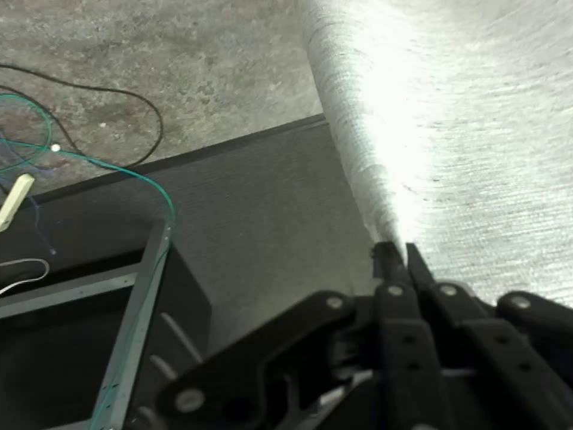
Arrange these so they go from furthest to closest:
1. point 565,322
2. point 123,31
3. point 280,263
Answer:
point 280,263 > point 123,31 > point 565,322

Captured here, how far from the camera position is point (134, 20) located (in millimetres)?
1200

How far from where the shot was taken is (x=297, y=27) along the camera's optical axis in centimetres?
121.3

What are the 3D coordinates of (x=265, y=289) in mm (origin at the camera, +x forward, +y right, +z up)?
(1851, -87, -316)

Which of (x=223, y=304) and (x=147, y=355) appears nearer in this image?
(x=147, y=355)

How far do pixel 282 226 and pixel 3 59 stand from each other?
0.977 m

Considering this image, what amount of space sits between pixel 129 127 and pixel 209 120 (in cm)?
24.9

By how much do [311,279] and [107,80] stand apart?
104.6cm

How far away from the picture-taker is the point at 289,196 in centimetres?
156.1

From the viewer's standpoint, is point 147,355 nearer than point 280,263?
Yes

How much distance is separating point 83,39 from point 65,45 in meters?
0.052

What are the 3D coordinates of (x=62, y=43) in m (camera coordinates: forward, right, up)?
(1.235, -0.606, 0.467)

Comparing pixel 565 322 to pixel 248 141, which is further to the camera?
pixel 248 141

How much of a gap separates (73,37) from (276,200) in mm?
773

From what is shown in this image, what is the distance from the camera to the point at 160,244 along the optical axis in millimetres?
1538

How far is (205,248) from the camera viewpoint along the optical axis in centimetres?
169.9

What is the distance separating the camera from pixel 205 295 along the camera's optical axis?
1857 mm

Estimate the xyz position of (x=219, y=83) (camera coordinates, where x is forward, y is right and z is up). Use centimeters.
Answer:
(130.9, -19.5, 38.9)

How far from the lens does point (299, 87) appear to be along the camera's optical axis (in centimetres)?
132.0

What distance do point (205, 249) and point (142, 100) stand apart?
0.609 metres

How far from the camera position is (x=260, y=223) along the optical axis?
1.634m

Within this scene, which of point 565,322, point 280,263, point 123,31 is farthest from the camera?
point 280,263

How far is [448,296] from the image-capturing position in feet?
0.400
